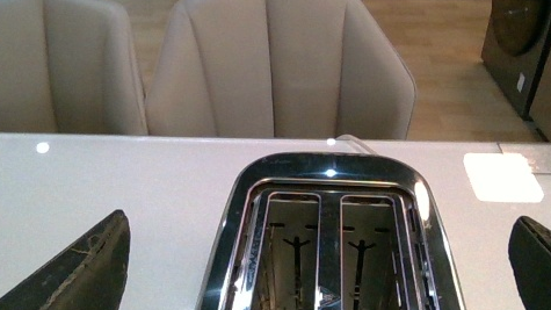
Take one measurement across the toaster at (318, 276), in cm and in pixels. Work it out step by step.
Actual size ~ 15.4 cm
Opposite edges: (205, 276), (456, 276)
Size in the image = 456 - 205 = 251 px
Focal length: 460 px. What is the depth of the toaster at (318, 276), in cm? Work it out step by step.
Distance = focal length * actual size / size in the image = 460 * 15.4 / 251 = 28.2 cm
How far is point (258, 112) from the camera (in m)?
0.95
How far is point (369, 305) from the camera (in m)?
0.40
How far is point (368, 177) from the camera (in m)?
0.35
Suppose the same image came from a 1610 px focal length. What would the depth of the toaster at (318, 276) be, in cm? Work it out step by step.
Distance = focal length * actual size / size in the image = 1610 * 15.4 / 251 = 98.8 cm
